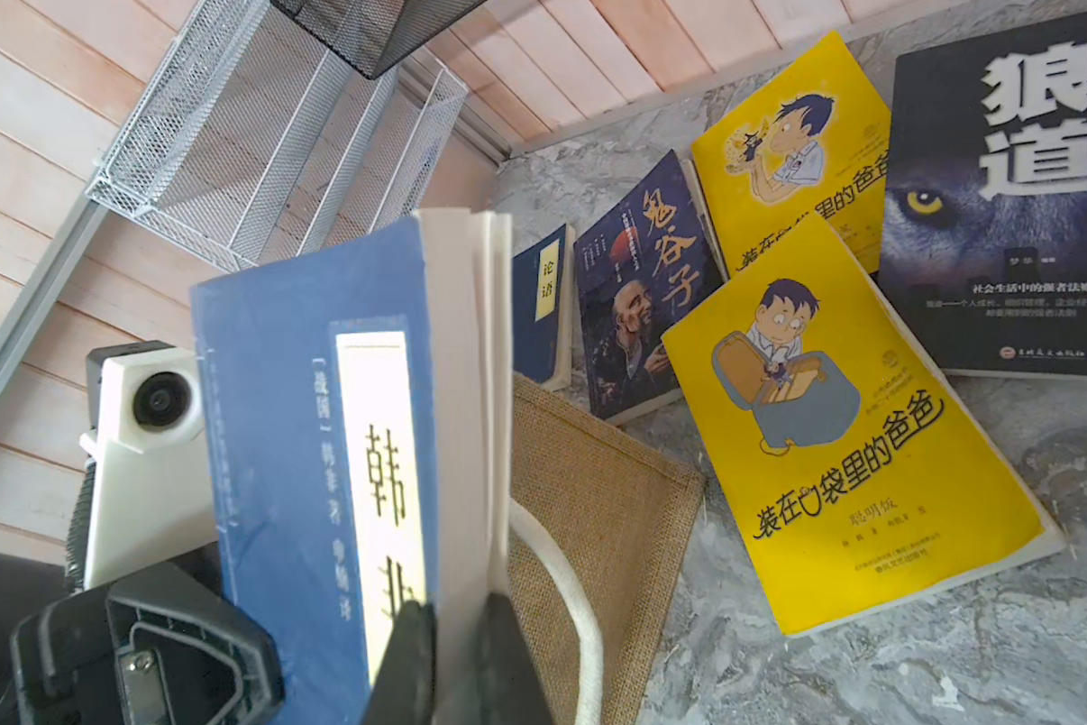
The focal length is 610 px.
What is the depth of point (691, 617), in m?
0.419
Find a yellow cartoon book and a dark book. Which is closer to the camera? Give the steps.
Yellow cartoon book: pixel (881, 504), depth ≈ 34.5 cm
Dark book: pixel (543, 289), depth ≈ 68.9 cm
Compare the depths: 34.5 < 68.9
Closer: yellow cartoon book
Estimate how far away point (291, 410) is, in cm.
13.5
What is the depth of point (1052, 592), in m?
0.292
